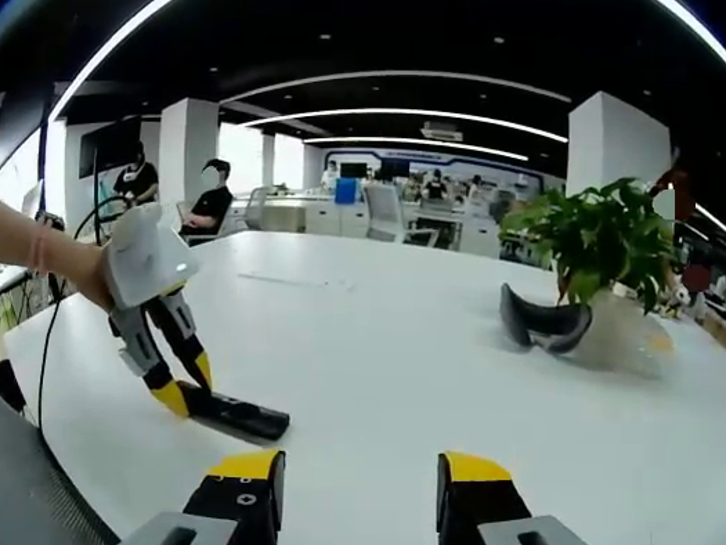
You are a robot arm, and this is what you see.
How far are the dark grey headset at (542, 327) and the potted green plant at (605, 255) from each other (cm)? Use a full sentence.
The estimated distance from the potted green plant at (605, 255) to the dark grey headset at (542, 327) is 16.6 centimeters.

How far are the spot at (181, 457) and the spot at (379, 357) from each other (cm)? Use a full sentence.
The estimated distance from the spot at (379, 357) to the spot at (181, 457) is 27.2 centimeters.

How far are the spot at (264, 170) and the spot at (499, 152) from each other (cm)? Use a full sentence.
The estimated distance from the spot at (499, 152) to the spot at (264, 170) is 438.6 centimeters.

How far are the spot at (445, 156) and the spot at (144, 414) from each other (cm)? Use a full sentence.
The estimated distance from the spot at (144, 414) to the spot at (445, 156) is 557.2 centimeters.

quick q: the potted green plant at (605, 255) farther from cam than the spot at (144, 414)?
yes

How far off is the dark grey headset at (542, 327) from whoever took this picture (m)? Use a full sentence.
The dark grey headset at (542, 327) sits 0.423 meters from the camera.

